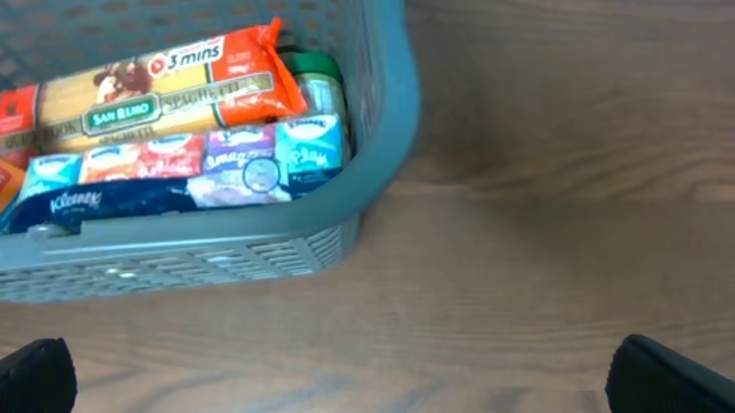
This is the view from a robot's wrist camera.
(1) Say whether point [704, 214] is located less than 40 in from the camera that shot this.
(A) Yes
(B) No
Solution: A
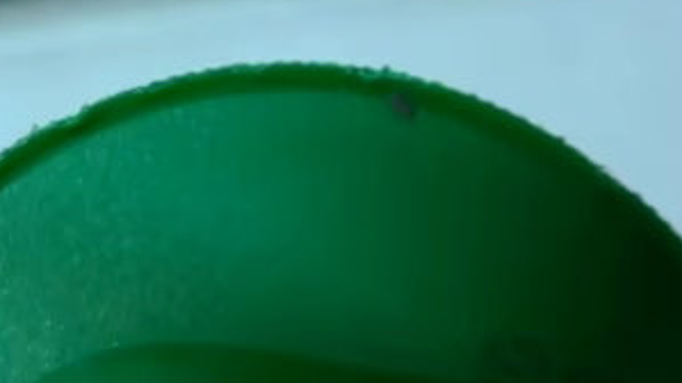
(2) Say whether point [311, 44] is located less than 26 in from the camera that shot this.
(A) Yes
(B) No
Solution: A
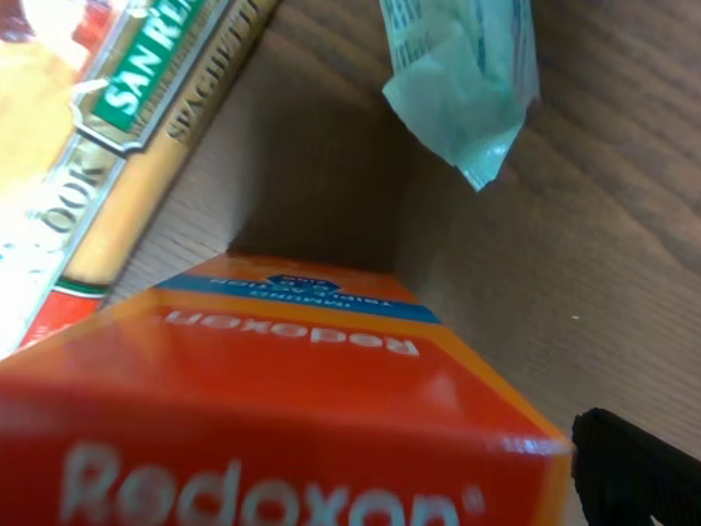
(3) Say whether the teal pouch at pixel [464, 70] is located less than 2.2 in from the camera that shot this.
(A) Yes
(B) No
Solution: B
